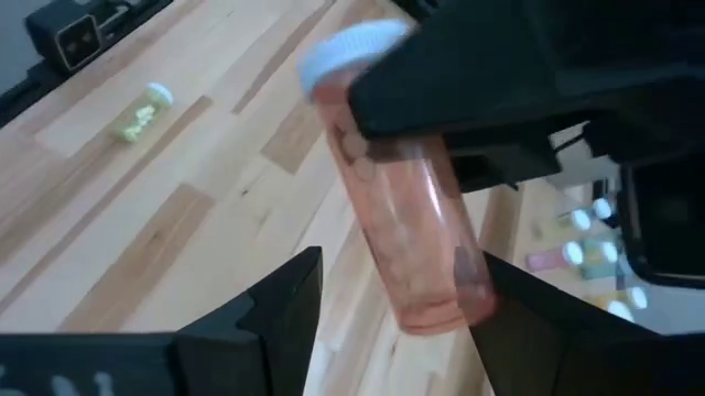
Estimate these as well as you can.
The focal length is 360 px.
<question>Please verify whether the lens is less than 12 centimeters from the spot at pixel column 377, row 121. Answer in JSON.</question>
<answer>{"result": true}</answer>
<question>How far away from the viewer does the spot at pixel column 129, row 151 sit (centimeters)? Answer in JSON.</question>
<answer>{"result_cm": 34.3}</answer>
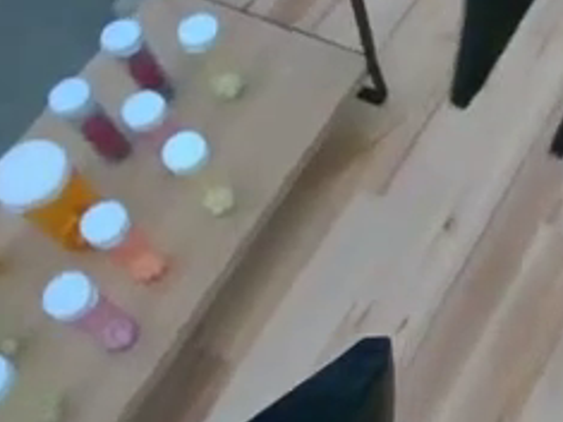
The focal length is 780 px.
<question>Please verify whether the lens is less than 30 centimeters from the spot at pixel column 317, row 274. Answer in JSON.</question>
<answer>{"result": false}</answer>
<question>How far away from the viewer does the spot at pixel column 398, row 87 sit (centimeters)? Answer in JSON.</question>
<answer>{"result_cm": 59.3}</answer>
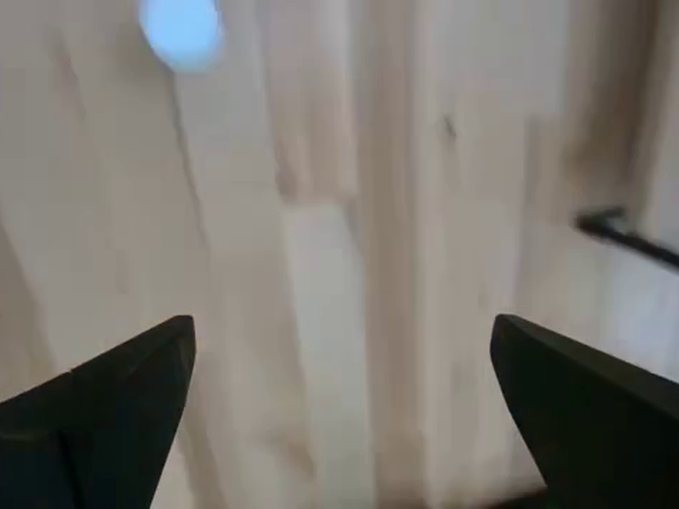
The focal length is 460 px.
<question>Please verify whether the lens is less than 14 centimeters from the spot at pixel column 406, row 259. Answer in JSON.</question>
<answer>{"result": false}</answer>
<question>How far away from the viewer does the spot at pixel column 586, row 241 sit (centimeters)? Answer in JSON.</question>
<answer>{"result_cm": 32.5}</answer>
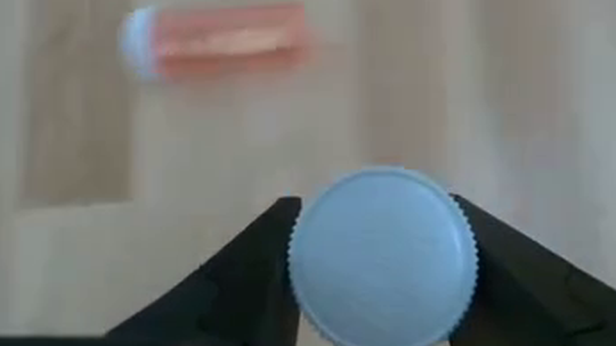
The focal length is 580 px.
<question>Please verify whether the lens is less than 39 centimeters from the spot at pixel column 273, row 164. Answer in JSON.</question>
<answer>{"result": true}</answer>
<question>How far away from the viewer does the spot at pixel column 518, row 72 sit (centimeters)? Answer in JSON.</question>
<answer>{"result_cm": 21.4}</answer>
